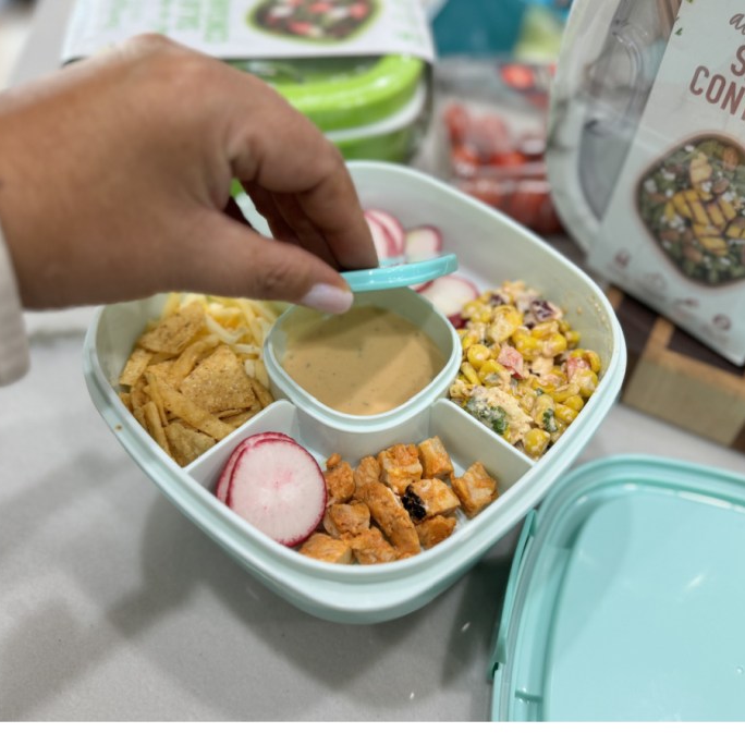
Comparing the radish slice at (278, 489) and the clear container with strawberries at (497, 135), the more distant object is the clear container with strawberries.
As for the spot at pixel (194, 31) and the spot at pixel (534, 96), the farther away is the spot at pixel (534, 96).
The distance between the camera and the spot at pixel (392, 517) comes out to 30.1 cm.
The depth of the spot at pixel (254, 373) is 32.8 cm.
The actual distance between the radish slice at (278, 489) and the spot at pixel (392, 517) is close to 3.9 cm.
From the clear container with strawberries at (497, 135) to the spot at pixel (534, 96) it is 5.0 cm.
From the spot at pixel (194, 31) to the spot at pixel (254, 373) it is 20.2 cm.
